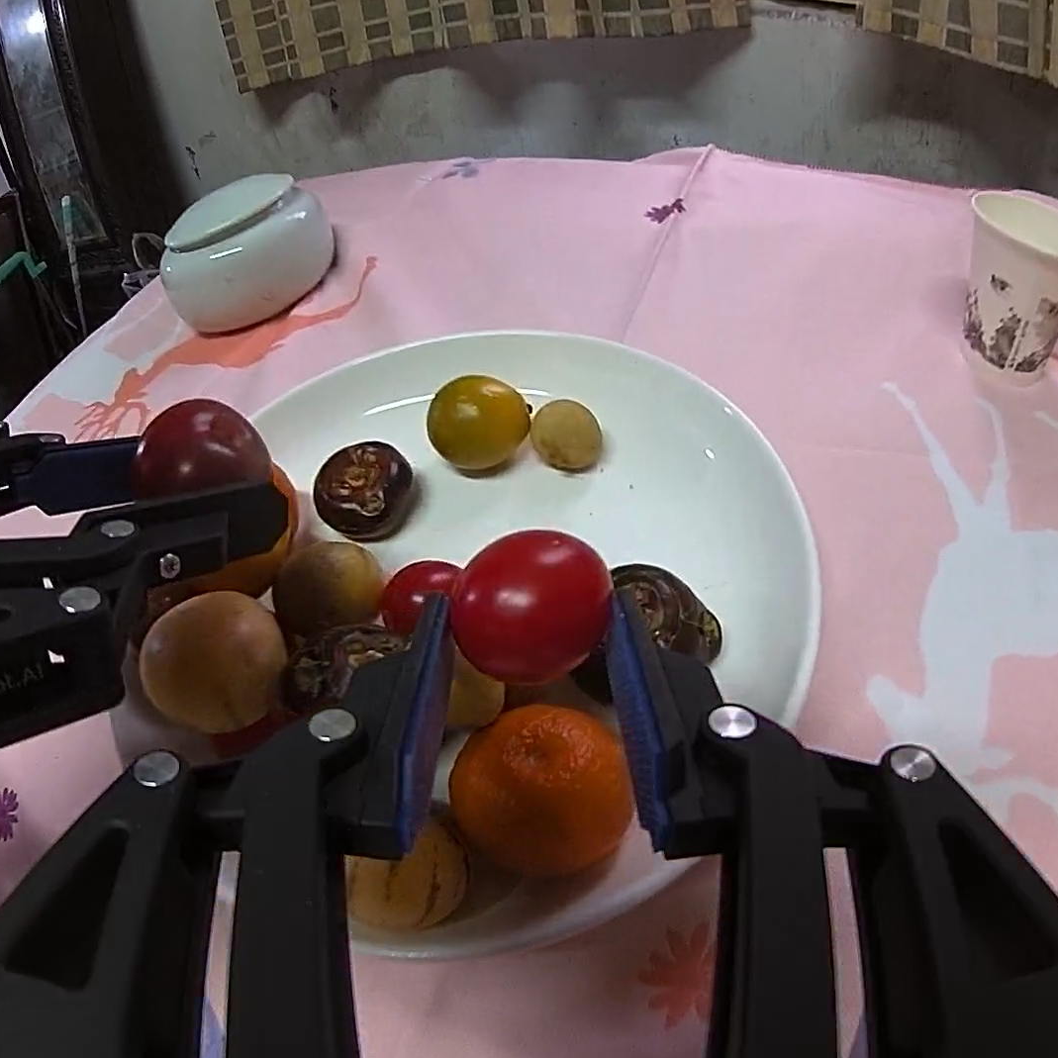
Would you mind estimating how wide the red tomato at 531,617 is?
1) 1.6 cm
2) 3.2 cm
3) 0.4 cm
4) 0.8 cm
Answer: 2)
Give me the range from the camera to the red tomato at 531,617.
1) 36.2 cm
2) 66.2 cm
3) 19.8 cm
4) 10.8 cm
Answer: 4)
